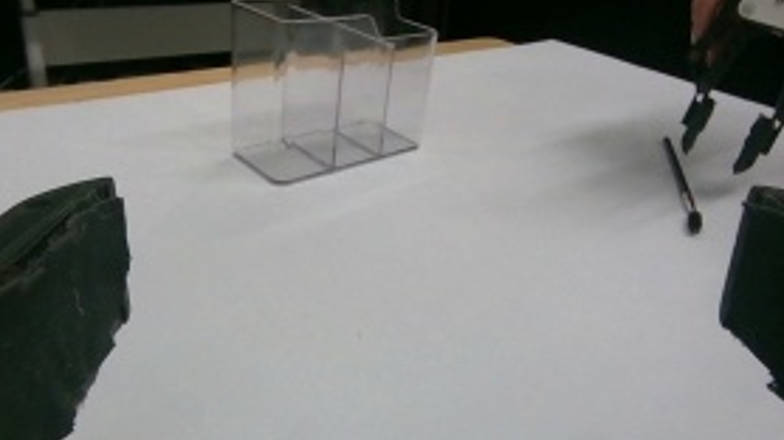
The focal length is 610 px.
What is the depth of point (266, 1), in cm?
38.2
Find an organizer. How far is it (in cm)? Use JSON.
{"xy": [331, 55], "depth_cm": 36.0}
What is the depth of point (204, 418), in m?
0.218
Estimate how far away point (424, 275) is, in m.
0.310
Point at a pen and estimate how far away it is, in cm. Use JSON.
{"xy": [675, 165], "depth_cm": 46.4}
